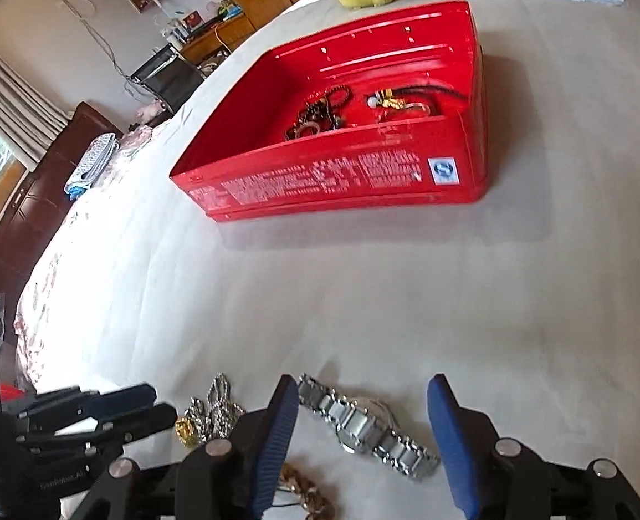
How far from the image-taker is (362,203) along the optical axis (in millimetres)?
230

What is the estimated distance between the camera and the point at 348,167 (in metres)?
0.204

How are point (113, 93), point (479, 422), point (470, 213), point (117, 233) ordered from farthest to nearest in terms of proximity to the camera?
point (113, 93) > point (117, 233) > point (470, 213) > point (479, 422)

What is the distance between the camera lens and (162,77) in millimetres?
2007

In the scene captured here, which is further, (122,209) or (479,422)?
(122,209)

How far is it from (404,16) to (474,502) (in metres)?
0.390

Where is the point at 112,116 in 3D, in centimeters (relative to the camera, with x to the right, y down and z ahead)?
(-175.7, -123.9, 228.0)

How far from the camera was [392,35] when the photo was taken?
0.309 m

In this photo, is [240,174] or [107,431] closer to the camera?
[107,431]

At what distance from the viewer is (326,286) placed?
0.214 m

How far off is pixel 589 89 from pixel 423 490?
33.4cm

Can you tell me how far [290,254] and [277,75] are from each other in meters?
0.271

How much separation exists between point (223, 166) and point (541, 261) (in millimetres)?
216

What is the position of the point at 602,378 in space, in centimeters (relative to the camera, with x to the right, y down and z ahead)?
(13.0, 5.2, 11.0)

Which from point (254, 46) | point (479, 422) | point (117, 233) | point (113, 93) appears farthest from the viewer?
point (113, 93)

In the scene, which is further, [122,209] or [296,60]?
[122,209]

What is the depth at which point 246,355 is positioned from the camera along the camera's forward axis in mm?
215

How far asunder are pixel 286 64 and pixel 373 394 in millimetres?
391

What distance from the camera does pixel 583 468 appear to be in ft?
0.309

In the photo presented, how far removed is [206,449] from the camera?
0.071 metres

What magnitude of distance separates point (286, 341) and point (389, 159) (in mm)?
125

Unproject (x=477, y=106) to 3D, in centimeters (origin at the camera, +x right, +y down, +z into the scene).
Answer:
(8.6, -9.0, 16.5)

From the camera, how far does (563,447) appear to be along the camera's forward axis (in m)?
0.104
